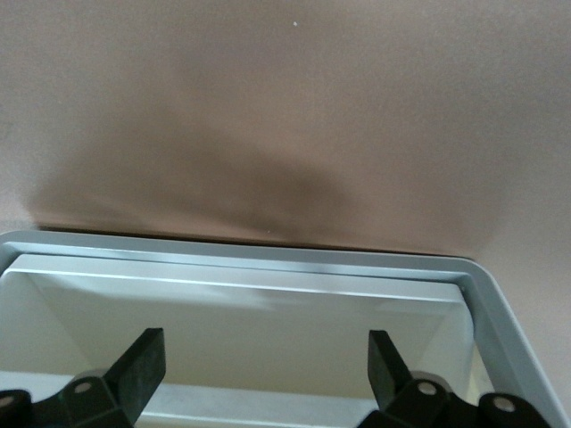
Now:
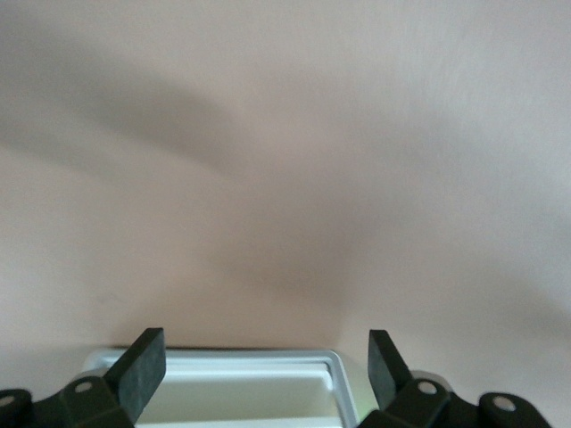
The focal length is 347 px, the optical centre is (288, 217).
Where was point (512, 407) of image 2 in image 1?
on the gripper
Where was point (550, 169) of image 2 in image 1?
out of view
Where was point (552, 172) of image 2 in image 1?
out of view
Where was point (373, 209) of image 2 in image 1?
out of view
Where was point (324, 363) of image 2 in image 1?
[455, 283]
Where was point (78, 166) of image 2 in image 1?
out of view
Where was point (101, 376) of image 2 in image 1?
on the gripper
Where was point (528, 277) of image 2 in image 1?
out of view
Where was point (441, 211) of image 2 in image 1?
out of view
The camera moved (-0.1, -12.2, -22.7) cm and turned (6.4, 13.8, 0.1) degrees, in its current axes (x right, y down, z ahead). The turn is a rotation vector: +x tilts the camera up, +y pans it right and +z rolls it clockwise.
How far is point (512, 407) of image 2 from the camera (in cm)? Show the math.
In image 1: it moves with the camera, so can't triangulate
Depth by eye ≈ 9.3 cm
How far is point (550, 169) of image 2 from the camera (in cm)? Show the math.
In image 1: out of view, so can't triangulate
Depth by eye ≈ 31.1 cm
